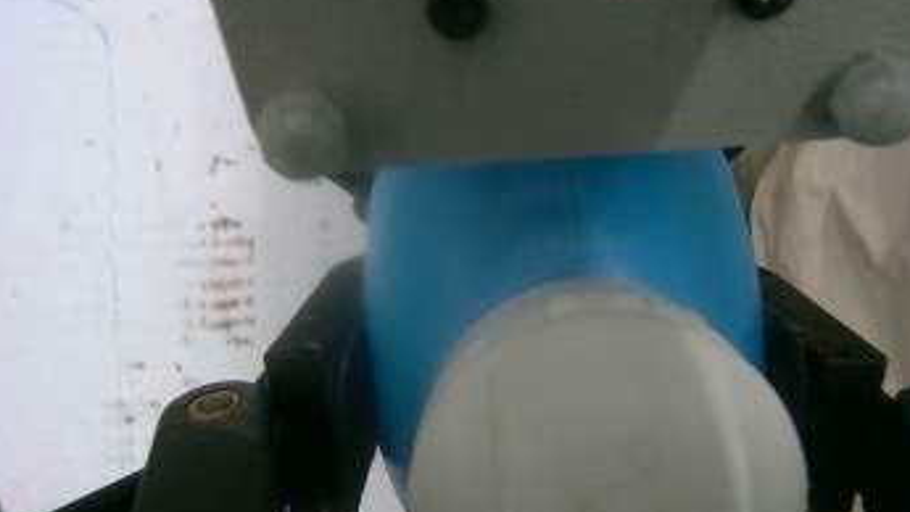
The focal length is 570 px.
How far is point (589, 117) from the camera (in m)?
0.062
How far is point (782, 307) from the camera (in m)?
0.089
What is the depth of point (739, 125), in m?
0.063
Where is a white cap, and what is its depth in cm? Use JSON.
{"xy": [607, 460], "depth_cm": 5.5}
